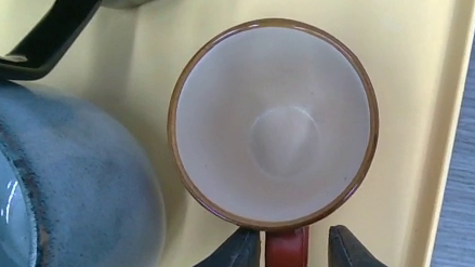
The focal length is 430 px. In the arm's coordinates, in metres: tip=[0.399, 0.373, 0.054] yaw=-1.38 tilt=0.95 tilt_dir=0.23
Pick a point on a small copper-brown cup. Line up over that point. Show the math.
Small copper-brown cup: pixel (274, 123)
Where the gripper would land: (293, 233)
Error right in the picture ≈ -0.005 m
Error up in the picture ≈ 0.037 m
Picture right, in the arm's axes = (cos(yaw), sin(yaw)) = (cos(-1.38), sin(-1.38)) = (0.190, -0.982)
Picture up, in the arm's axes = (-sin(yaw), cos(yaw)) = (0.982, 0.190)
Move = error right * picture right + error up * picture up = -0.005 * (0.190, -0.982) + 0.037 * (0.982, 0.190) = (0.035, 0.012) m
Goal = tip + move = (0.399, 0.373) + (0.035, 0.012) = (0.434, 0.385) m
Length of the move = sqrt(0.035^2 + 0.012^2) = 0.037 m
Lined up already (within 0.02 m)? 0.037 >= 0.02, so no
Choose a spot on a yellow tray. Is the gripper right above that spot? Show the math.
Yellow tray: pixel (414, 48)
Where the gripper would land: (293, 233)
Error right in the picture ≈ 0.050 m
Error up in the picture ≈ 0.077 m
Picture right, in the arm's axes = (cos(yaw), sin(yaw)) = (cos(-1.38), sin(-1.38)) = (0.190, -0.982)
Picture up, in the arm's axes = (-sin(yaw), cos(yaw)) = (0.982, 0.190)
Move = error right * picture right + error up * picture up = 0.050 * (0.190, -0.982) + 0.077 * (0.982, 0.190) = (0.085, -0.034) m
Goal = tip + move = (0.399, 0.373) + (0.085, -0.034) = (0.484, 0.339) m
Length of the move = sqrt(0.085^2 + (-0.034)^2) = 0.092 m
Lined up (within 0.02 m)? 0.092 >= 0.02, so no
